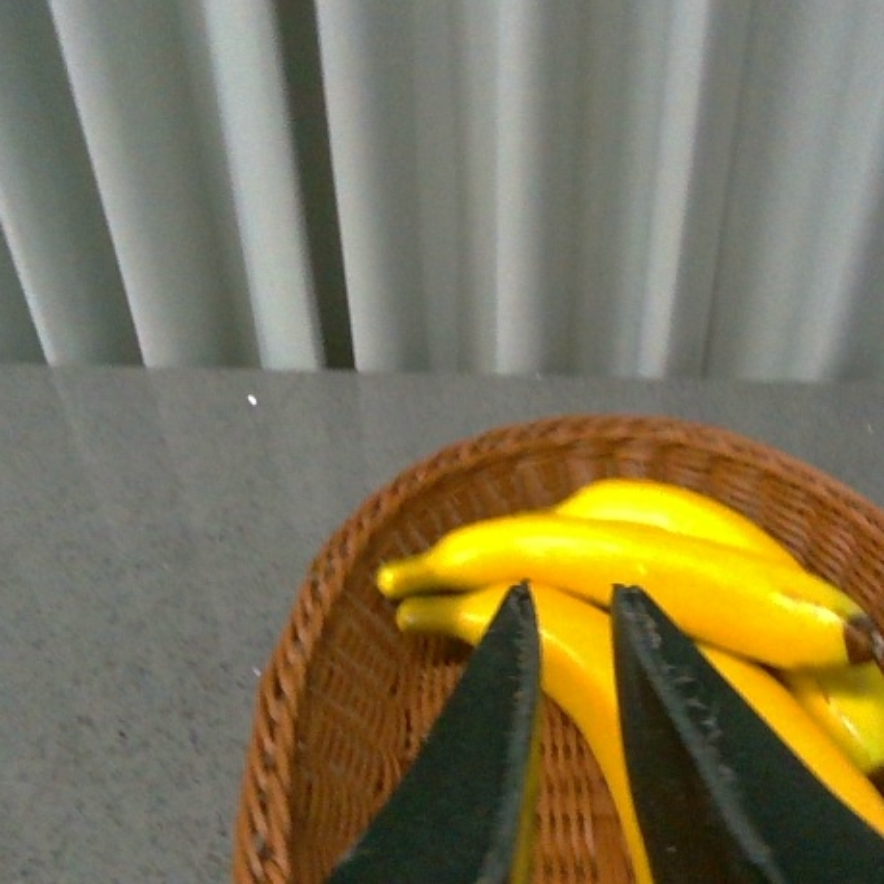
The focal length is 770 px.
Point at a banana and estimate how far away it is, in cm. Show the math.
Location: (711, 586)
Endpoints: (433, 546), (873, 625)
Size in the image = √((873 - 433)² + (625 - 546)²) = 447 px
True size ≈ 17.8 cm
Distance = focal length · true size / size in the image = 770 · 17.8 / 447 = 30.7 cm
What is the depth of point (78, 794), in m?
0.293
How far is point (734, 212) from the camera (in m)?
0.570
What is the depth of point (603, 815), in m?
0.280
